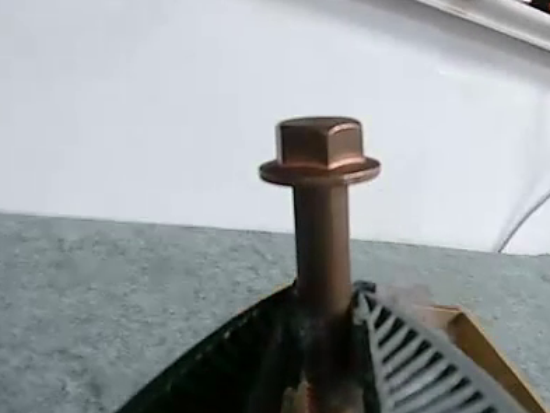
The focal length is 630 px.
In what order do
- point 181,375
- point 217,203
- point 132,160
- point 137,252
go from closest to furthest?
point 181,375, point 137,252, point 132,160, point 217,203

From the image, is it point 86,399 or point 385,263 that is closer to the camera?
point 86,399

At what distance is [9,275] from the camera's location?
425 millimetres

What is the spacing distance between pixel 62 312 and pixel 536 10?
53.2 cm

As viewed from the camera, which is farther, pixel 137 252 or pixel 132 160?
pixel 132 160

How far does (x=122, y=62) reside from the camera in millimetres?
522

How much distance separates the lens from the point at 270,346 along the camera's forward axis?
0.11 meters

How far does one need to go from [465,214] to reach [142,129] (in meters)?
0.40

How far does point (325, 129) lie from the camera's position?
11.3 centimetres

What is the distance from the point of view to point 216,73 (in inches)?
21.82

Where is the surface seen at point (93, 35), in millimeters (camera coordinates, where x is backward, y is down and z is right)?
(-505, -132, -140)

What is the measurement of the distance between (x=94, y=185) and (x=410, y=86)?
320 millimetres

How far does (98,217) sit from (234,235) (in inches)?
4.67

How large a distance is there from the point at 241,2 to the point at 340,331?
458mm

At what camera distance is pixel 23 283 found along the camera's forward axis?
0.42 metres

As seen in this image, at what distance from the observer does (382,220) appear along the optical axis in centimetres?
69.6

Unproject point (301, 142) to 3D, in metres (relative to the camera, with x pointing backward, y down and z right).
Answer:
(-0.115, -0.012, 0.005)

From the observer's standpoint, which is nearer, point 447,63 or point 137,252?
point 137,252

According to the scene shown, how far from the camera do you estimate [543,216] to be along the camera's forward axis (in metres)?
0.80

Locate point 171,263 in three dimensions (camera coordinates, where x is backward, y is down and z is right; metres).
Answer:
(-0.500, 0.045, -0.081)

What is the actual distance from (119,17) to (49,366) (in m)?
0.28

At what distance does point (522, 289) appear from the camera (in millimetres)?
701

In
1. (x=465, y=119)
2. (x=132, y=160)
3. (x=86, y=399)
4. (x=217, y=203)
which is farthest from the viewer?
(x=465, y=119)
